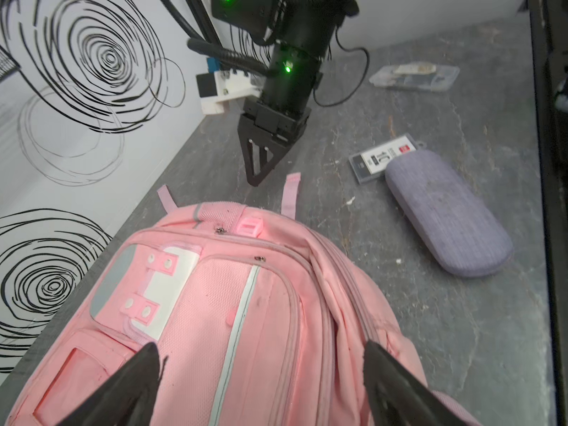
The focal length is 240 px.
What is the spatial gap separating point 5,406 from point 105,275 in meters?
0.309

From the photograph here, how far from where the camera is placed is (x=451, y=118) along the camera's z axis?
1.231ft

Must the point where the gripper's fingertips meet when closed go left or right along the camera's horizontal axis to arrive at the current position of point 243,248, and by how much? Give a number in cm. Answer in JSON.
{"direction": "left", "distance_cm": 3.8}

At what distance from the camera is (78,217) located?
0.512 m

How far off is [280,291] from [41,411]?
0.286 meters

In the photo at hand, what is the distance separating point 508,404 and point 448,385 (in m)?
0.036

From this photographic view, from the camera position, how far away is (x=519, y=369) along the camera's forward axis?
0.205 m

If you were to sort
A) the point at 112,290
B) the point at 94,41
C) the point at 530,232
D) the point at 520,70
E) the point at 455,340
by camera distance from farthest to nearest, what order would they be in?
the point at 94,41 > the point at 520,70 > the point at 112,290 > the point at 530,232 > the point at 455,340

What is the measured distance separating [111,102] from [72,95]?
0.251 feet

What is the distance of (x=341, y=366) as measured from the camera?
0.187 m

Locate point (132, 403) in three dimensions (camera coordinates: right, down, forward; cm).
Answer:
(-4.8, 5.6, 7.0)

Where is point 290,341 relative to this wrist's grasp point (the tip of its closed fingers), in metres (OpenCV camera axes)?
(0.014, 0.048, 0.106)

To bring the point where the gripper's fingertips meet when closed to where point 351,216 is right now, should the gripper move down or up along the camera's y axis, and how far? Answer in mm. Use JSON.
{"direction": "up", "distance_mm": 47}

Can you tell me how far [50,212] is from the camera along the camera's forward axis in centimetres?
47.1

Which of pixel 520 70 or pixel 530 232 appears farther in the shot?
pixel 520 70

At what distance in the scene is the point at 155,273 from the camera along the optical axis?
298mm

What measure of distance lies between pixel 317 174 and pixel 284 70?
0.181m

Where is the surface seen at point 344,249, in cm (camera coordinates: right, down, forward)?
(7.6, 4.4, 31.5)

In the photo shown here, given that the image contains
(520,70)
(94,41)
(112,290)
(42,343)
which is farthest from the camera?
(94,41)

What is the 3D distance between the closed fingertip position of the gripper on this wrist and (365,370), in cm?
4.1

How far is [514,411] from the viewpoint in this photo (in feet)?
0.633

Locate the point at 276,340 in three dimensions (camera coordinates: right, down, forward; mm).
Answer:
(-7, 102, 202)

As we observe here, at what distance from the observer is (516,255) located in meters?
0.251

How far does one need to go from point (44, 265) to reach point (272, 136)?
1.879 ft

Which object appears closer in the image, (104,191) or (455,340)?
(455,340)

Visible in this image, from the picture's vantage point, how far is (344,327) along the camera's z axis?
0.646 feet

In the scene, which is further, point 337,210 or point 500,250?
point 337,210
